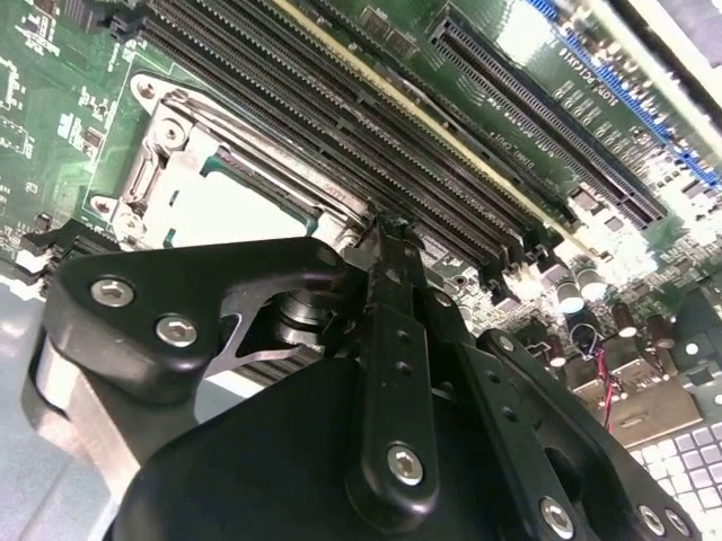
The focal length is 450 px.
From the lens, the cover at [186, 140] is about 14 cm away.
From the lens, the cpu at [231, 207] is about 15 cm away.
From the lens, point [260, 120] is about 14 cm away.
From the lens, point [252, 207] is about 15 cm away.
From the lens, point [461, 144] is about 13 cm away.
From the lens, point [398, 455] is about 6 cm away.
